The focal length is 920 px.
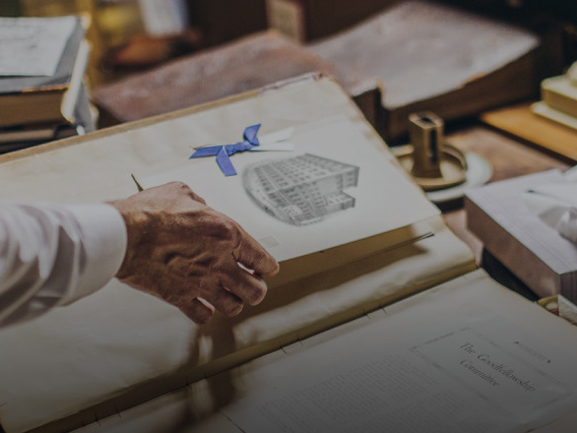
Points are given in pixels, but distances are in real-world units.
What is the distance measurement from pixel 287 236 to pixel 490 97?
2.51 ft

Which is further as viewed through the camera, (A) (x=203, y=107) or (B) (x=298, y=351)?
(A) (x=203, y=107)

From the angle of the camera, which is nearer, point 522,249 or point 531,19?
point 522,249

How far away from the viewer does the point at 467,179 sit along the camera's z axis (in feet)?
4.07

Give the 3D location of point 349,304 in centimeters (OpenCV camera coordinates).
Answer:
(6, 8, 85)

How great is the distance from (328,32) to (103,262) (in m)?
1.82

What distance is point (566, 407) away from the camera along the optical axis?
27.1 inches

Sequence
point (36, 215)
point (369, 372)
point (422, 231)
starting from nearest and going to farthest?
point (36, 215) → point (369, 372) → point (422, 231)

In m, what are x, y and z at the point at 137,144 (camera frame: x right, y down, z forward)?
(-0.16, -0.08, 0.98)

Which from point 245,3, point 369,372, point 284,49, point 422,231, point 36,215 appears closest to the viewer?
point 36,215

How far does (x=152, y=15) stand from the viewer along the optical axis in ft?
11.4

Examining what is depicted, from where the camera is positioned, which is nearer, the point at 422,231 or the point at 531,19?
the point at 422,231

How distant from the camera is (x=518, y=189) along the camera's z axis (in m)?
1.04

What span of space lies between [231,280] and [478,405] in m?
0.23

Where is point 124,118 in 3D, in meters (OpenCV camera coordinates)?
(-0.26, -0.15, 1.47)

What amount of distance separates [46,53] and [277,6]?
154cm

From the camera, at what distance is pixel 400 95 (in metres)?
1.47

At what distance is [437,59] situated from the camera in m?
1.58

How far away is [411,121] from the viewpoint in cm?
125

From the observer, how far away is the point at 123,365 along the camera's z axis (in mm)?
774

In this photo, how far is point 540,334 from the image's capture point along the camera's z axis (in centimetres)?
78

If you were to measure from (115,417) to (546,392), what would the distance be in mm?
347

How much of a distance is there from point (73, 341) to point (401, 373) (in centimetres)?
28
